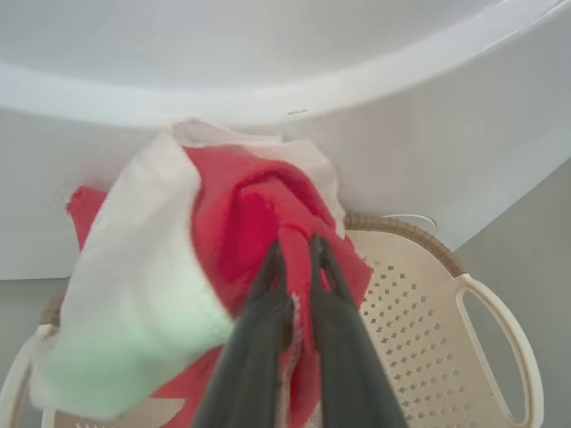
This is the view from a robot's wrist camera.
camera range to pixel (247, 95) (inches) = 8
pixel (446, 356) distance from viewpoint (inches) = 11
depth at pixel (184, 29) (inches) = 7
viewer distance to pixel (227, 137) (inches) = 8
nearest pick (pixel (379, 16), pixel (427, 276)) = pixel (379, 16)
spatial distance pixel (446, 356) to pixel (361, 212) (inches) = 5
